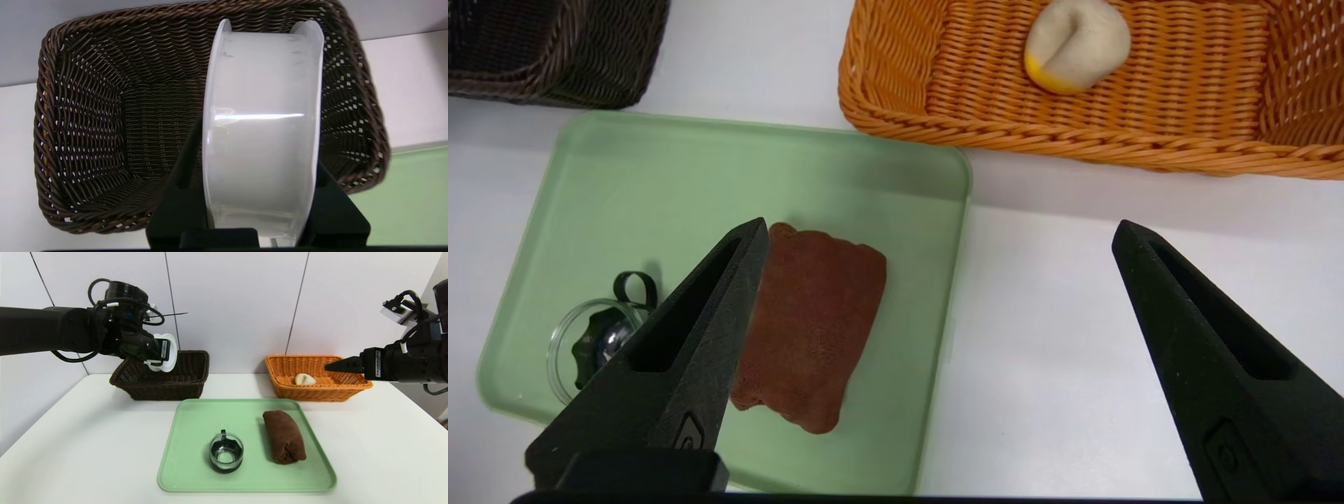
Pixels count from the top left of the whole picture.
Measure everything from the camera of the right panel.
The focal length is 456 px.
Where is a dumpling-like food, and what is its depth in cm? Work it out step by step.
Location: (1076, 43)
Edge pixels: (1024, 46), (1129, 46)
Size in the image = 1129 - 1024 = 105 px
Physical size ≈ 6.6 cm
Depth = focal length · physical size / size in the image = 456 · 6.6 / 105 = 28.7 cm
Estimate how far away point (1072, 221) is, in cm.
31.9
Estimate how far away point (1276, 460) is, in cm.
6.3
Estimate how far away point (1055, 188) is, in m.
0.326
